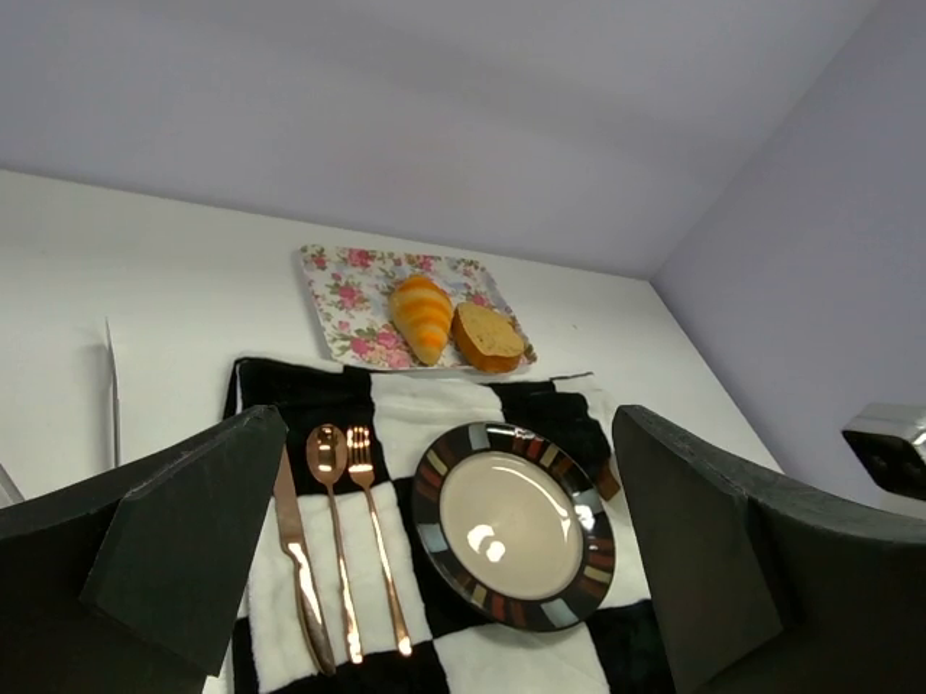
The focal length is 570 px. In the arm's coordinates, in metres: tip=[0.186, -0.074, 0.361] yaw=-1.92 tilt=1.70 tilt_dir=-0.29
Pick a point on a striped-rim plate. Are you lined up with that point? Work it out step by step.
Striped-rim plate: at (430, 492)
Where the gripper would land if lowered vertically: below the picture
Gap right in the picture ≈ 0.116 m
Gap up in the picture ≈ 0.207 m
Picture right, in the arm's axes = (cos(yaw), sin(yaw)) = (cos(-1.92), sin(-1.92)) = (-0.342, -0.940)
Picture up, in the arm's axes = (-sin(yaw), cos(yaw)) = (0.940, -0.342)
Move = gap right * picture right + gap up * picture up = 0.116 * (-0.342, -0.940) + 0.207 * (0.940, -0.342) = (0.155, -0.180) m
Goal = tip + move = (0.186, -0.074) + (0.155, -0.180) = (0.341, -0.254) m
Distance to move = sqrt(0.155^2 + (-0.180)^2) = 0.238 m
Lined up (within 0.02 m)? 0.238 >= 0.02, so no
